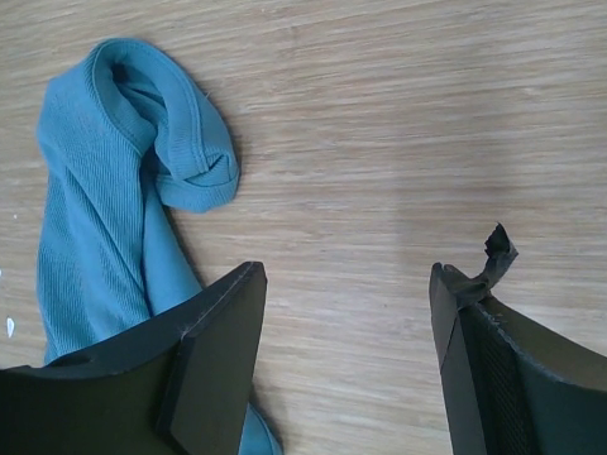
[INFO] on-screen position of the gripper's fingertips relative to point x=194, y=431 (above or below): Above
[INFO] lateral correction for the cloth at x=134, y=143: Left
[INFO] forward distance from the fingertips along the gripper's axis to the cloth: 134 millimeters
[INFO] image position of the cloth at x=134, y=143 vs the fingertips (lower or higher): Higher
